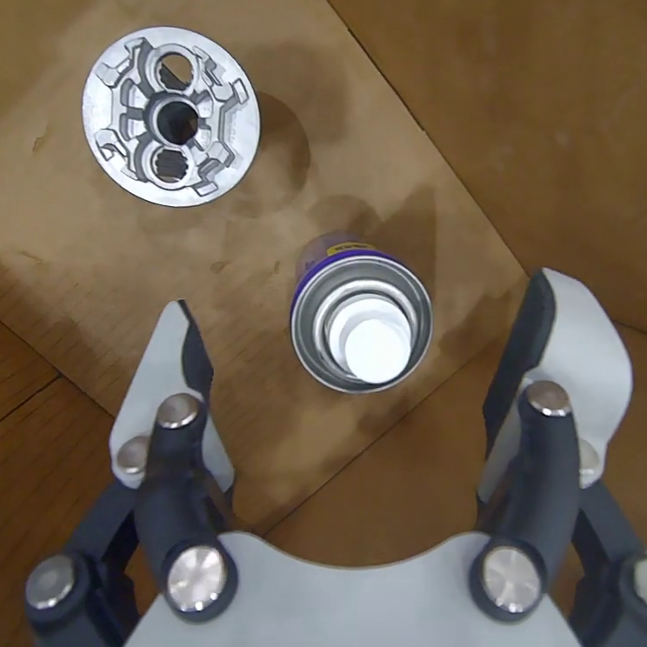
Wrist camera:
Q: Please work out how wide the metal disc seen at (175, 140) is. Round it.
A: ~6 centimeters.
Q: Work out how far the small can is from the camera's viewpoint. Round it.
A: ~12 centimeters.
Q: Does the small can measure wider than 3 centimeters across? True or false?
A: True.
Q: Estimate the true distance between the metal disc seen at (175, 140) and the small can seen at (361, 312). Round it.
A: ~9 centimeters.
